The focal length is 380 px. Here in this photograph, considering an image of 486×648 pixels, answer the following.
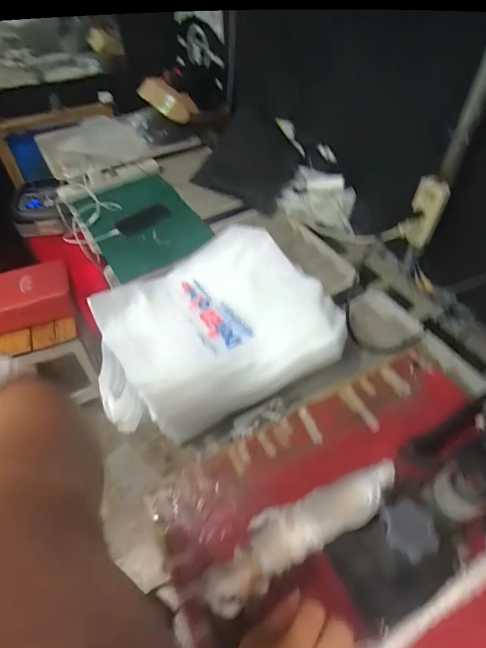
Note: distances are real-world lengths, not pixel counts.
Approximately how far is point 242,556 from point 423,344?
580mm

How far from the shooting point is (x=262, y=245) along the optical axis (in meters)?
0.825

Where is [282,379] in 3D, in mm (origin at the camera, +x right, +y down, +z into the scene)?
(73, 102, 709)

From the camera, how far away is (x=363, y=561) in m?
0.423

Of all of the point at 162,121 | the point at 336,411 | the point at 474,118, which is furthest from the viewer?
the point at 162,121

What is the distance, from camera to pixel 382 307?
2.818ft

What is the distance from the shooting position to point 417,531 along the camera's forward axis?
0.367 m

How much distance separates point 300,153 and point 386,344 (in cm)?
71.0

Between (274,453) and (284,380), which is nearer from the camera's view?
(274,453)

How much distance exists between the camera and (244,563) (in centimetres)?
39.4

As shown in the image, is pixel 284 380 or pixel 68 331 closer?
pixel 284 380

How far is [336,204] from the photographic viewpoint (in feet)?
3.575

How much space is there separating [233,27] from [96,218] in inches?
28.74

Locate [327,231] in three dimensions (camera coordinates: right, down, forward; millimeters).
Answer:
(232, -253, 1050)

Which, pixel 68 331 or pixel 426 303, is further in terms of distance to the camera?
pixel 68 331

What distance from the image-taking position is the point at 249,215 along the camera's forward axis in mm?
1140

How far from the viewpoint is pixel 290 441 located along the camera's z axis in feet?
1.743

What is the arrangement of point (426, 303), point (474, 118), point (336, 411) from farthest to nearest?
point (426, 303)
point (474, 118)
point (336, 411)

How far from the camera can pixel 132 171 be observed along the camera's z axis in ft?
4.215

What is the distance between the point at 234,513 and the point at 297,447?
12.0cm

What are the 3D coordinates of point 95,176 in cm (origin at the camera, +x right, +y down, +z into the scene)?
(-51.1, -51.1, 133.0)

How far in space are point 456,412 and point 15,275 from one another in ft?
4.447

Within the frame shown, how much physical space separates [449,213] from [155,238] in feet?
2.442
